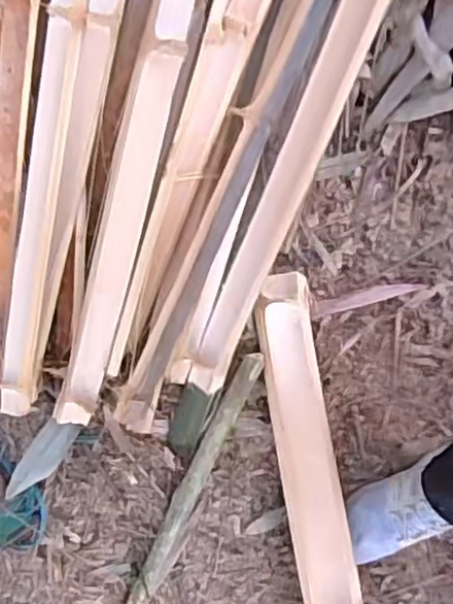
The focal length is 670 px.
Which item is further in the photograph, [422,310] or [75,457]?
[422,310]

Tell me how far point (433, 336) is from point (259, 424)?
0.275 metres

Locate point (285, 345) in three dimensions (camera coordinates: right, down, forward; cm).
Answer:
(7.8, 6.8, 95.1)

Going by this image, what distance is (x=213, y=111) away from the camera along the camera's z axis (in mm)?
882

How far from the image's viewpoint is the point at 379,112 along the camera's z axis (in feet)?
3.169

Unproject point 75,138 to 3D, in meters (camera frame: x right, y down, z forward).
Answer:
(-0.189, -0.193, 0.843)

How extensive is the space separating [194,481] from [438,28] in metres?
0.635

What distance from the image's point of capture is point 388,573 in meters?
0.955

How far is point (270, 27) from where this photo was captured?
2.906 feet

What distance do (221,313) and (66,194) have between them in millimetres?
263

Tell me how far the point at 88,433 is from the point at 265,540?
0.300 meters

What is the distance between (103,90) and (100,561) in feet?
2.019

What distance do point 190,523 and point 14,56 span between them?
63.8 centimetres

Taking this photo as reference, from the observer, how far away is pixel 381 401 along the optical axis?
0.998m

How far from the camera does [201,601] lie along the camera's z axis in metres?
0.911

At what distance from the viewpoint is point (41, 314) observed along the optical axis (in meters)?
0.856

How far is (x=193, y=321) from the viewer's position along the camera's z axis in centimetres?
89.5

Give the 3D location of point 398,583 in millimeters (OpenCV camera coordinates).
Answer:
(248, 412, 957)

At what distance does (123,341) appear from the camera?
88.1cm
